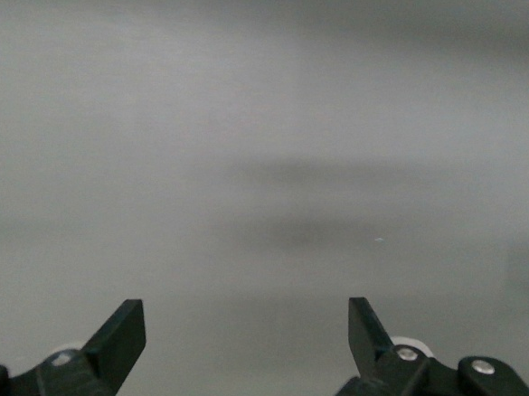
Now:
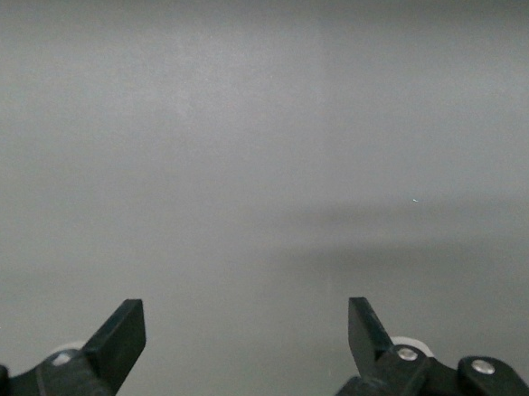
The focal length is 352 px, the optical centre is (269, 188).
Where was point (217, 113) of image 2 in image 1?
[171, 126]
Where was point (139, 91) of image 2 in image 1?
[75, 90]
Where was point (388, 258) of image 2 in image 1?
[347, 296]
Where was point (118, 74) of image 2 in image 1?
[48, 65]
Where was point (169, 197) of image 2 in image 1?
[107, 217]
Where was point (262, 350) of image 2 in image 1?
[205, 383]
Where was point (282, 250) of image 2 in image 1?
[235, 283]
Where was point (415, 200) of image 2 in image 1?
[382, 239]
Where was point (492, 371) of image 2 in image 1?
on the gripper
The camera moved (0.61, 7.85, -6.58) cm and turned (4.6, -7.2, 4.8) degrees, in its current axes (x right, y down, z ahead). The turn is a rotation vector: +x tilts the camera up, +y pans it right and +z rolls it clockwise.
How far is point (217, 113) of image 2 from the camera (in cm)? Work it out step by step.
Match in image 1: (171, 126)
Lens distortion: small
With the camera's turn undone = (171, 126) rotated by (-4.6, 7.2, -4.8) degrees = (215, 162)
Shift in y = 162 − 113 = 49 px
Pixels from centre = 162 − 188 = -26 px
Depth = (focal length × move down − pixels from centre × move ahead) ÷ shift = (352 × 7.85 − (-26) × (-6.58)) ÷ 49 = (2763.2 − 171.08) ÷ 49 = 2592.12 ÷ 49 = 52.9 cm
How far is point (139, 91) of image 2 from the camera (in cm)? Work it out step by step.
Match in image 1: (75, 90)
Lens distortion: small
With the camera's turn undone = (75, 90) rotated by (-4.6, 7.2, -4.8) degrees = (126, 138)
Shift in y = 138 − 91 = 47 px
Pixels from centre = 138 − 188 = -50 px
Depth = (focal length × move down − pixels from centre × move ahead) ÷ shift = (352 × 7.85 − (-50) × (-6.58)) ÷ 47 = (2763.2 − 329) ÷ 47 = 2434.2 ÷ 47 = 51.8 cm
